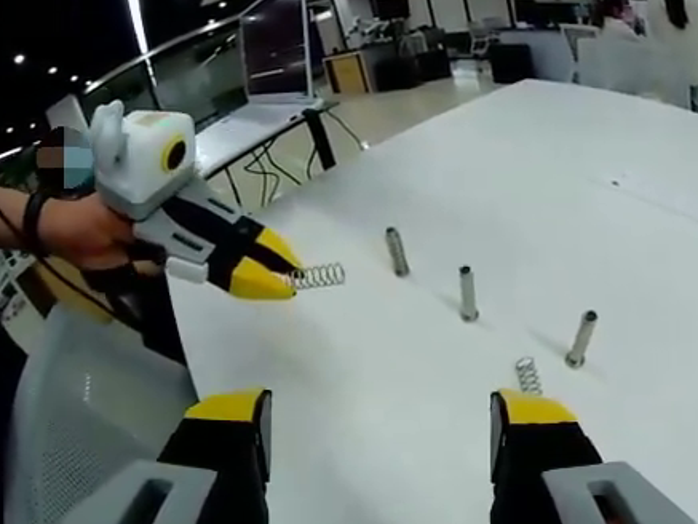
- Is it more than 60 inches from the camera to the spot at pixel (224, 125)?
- no
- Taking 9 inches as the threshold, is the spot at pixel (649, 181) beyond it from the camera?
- yes
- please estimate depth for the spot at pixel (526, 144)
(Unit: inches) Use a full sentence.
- In this image, the depth of the spot at pixel (526, 144) is roughly 20.9 inches.
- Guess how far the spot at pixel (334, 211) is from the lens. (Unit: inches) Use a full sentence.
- The picture puts the spot at pixel (334, 211) at a depth of 20.6 inches.
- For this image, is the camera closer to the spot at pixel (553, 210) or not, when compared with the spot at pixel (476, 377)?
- no
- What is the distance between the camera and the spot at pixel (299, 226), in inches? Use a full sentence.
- The picture puts the spot at pixel (299, 226) at a depth of 20.6 inches.
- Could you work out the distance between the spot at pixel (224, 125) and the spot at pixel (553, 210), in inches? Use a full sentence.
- Going straight from the spot at pixel (224, 125) to the spot at pixel (553, 210) covers 25.7 inches.
